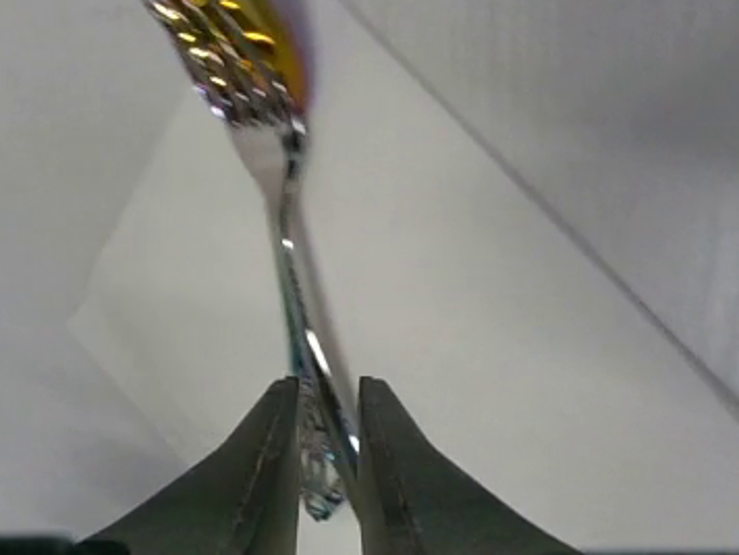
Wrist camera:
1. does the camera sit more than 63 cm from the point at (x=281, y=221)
No.
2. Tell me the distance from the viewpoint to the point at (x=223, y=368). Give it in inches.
About 12.0 in.
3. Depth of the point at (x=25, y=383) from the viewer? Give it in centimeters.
Maybe 39.7 cm.
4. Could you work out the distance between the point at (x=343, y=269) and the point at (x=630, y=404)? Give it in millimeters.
Around 92 mm, point to point.
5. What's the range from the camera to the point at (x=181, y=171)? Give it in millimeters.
Maybe 276 mm.
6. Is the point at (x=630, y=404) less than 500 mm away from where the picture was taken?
Yes.
